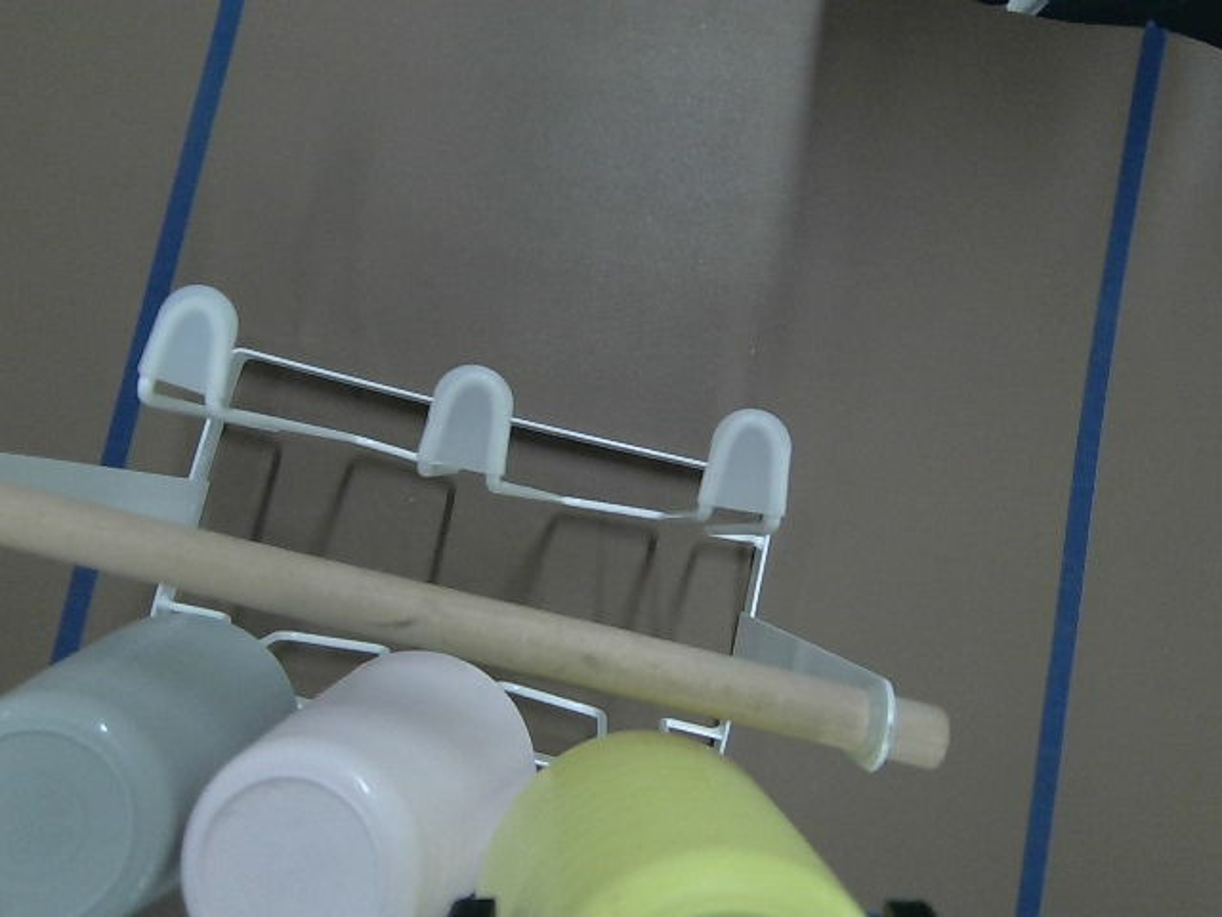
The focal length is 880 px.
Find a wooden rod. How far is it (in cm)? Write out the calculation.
Location: (329, 593)
Edges: (424, 646), (438, 586)
Size in the image = √((438 - 424)² + (646 - 586)²) = 62 px
Physical size ≈ 1.3 cm
Distance from the camera = focal length × physical size / size in the image = 880 × 1.3 / 62 = 18.5 cm
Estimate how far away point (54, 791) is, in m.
0.20
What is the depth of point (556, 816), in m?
0.18
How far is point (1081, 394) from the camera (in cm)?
38.2
